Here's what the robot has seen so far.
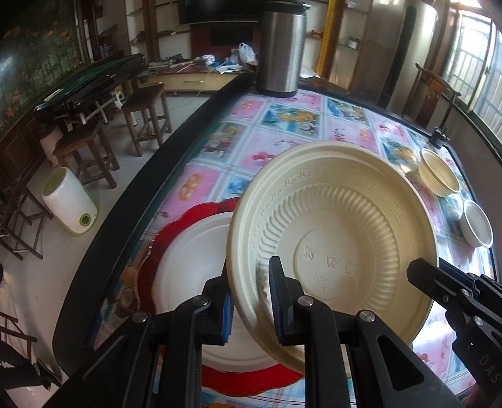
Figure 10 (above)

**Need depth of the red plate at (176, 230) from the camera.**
20.0 cm

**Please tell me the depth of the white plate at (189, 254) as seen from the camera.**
17.7 cm

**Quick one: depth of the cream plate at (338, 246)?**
13.9 cm

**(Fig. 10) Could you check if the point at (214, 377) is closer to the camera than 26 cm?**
yes

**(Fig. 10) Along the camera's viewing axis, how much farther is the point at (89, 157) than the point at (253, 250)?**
121.4 cm

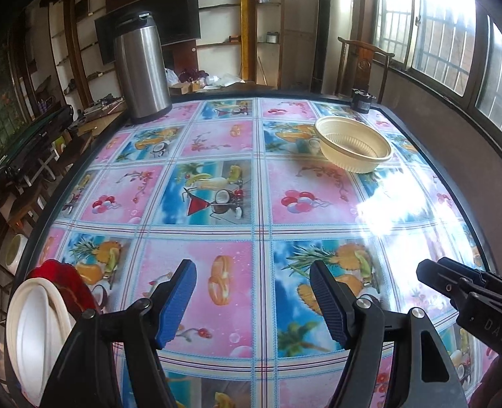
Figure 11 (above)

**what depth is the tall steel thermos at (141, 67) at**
35.2 cm

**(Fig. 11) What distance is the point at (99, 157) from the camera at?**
34.5 cm

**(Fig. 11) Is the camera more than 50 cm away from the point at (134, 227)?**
no

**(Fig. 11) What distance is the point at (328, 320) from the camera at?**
7.8 cm

